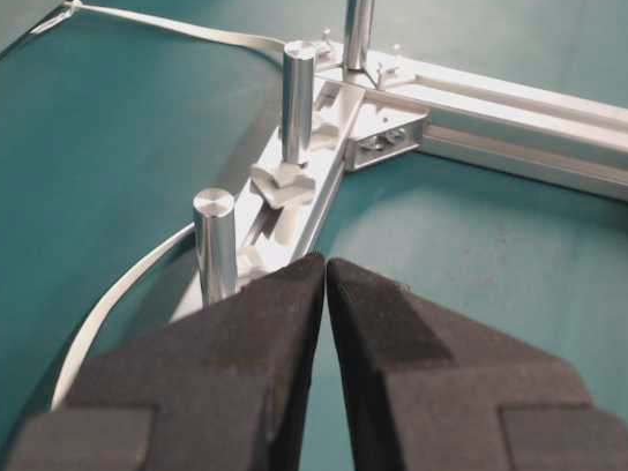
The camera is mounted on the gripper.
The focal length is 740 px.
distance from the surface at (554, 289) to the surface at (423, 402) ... 23.6 centimeters
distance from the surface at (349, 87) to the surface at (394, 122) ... 3.0 centimeters
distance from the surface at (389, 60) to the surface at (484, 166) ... 7.0 centimeters
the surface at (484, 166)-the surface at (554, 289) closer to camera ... The surface at (554, 289)
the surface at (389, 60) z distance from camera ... 36.6 centimeters
